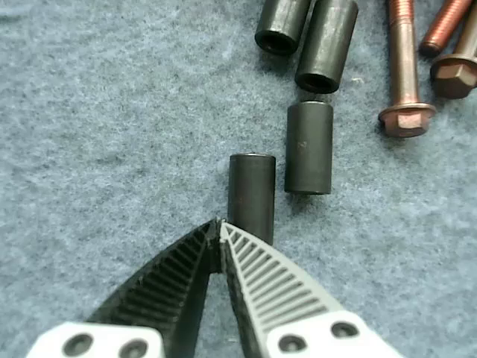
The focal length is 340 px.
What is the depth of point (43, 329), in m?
0.129
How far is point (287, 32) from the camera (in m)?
0.126
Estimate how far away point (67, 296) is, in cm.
13.0
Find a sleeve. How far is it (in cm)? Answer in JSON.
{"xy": [251, 195], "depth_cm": 12.2}
